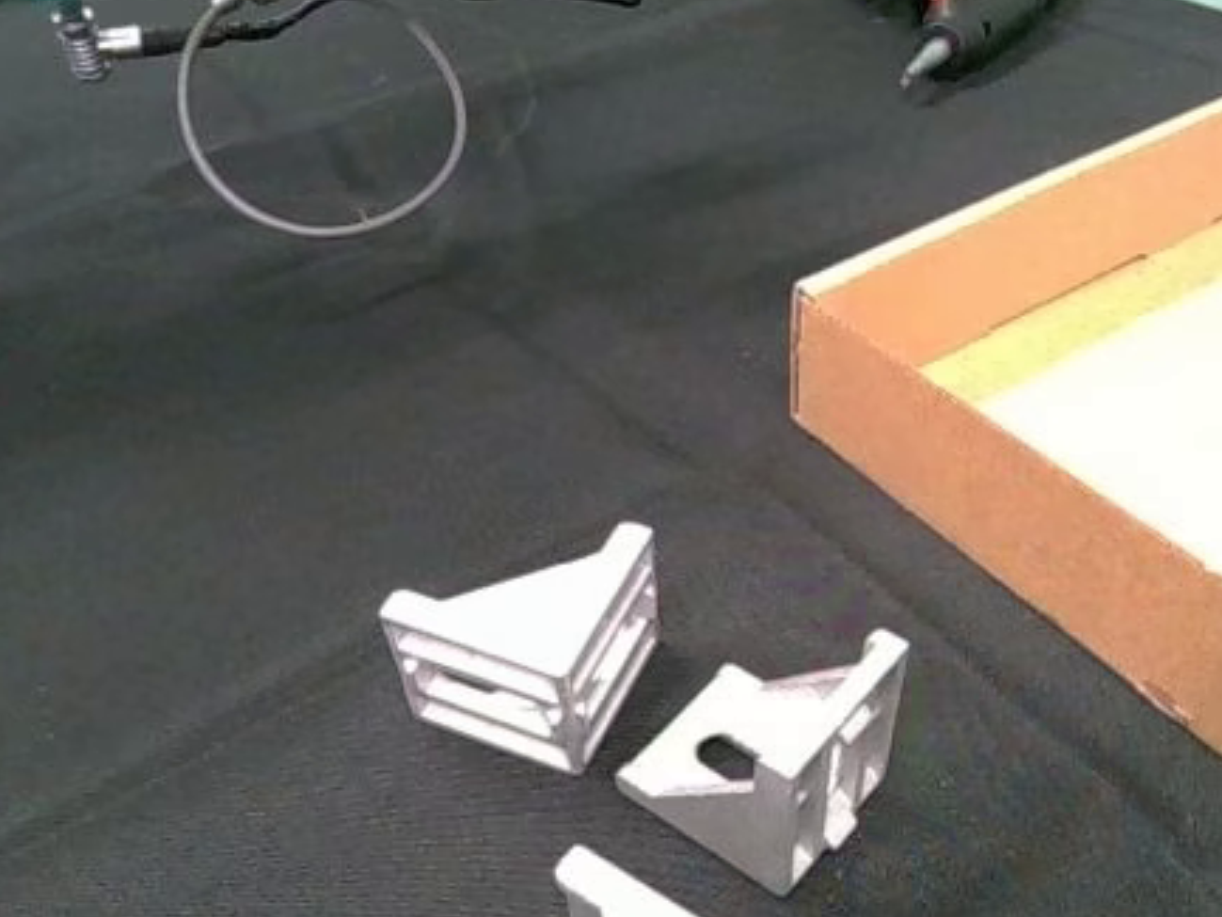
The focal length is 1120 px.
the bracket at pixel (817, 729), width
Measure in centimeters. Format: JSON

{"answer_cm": 5.3}

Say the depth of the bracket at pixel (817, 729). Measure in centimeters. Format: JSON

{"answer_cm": 17.6}

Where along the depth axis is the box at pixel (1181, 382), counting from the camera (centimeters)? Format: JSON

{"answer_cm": 29.3}

